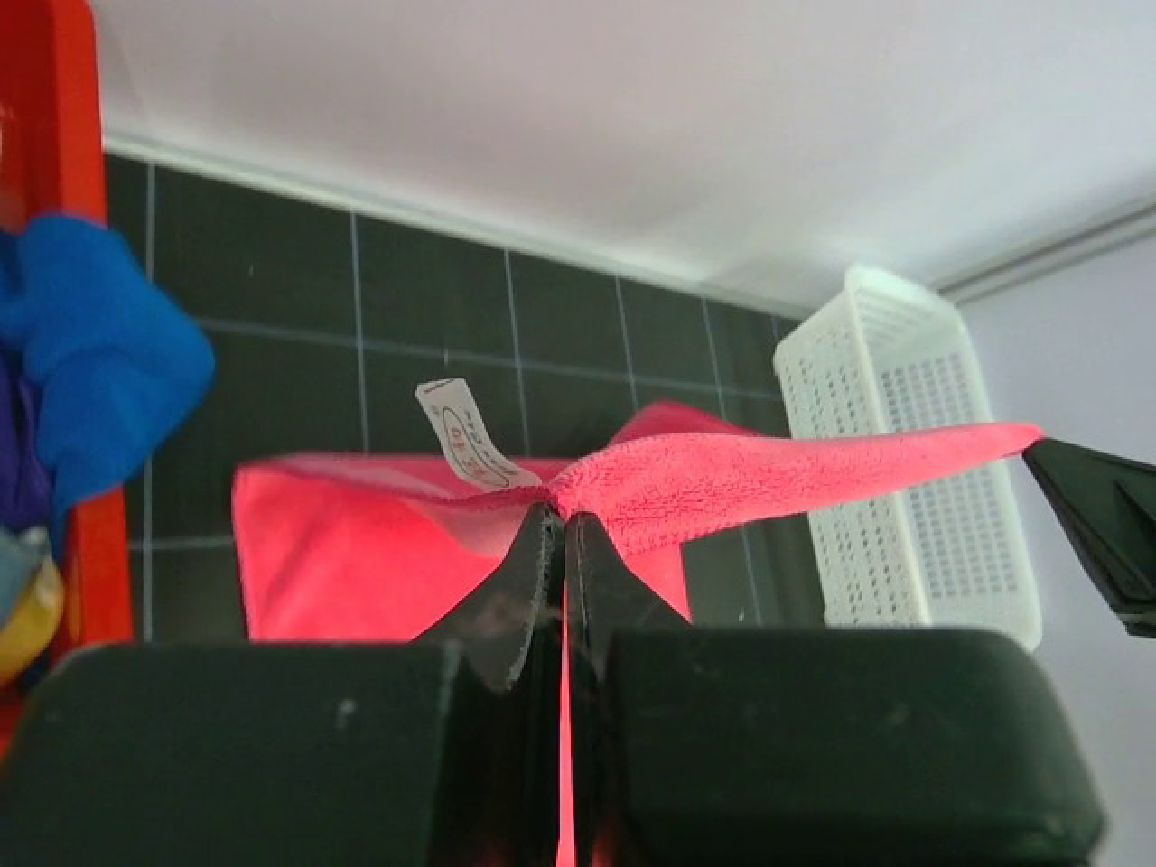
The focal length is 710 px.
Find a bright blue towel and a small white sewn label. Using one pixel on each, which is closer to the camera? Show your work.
Bright blue towel: at (118, 362), depth ~ 24.3 cm
Small white sewn label: at (475, 459), depth ~ 16.4 cm
Comparison: 16.4 < 24.3
Closer: small white sewn label
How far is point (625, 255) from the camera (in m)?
0.562
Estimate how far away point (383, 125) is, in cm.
37.5
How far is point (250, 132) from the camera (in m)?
0.362
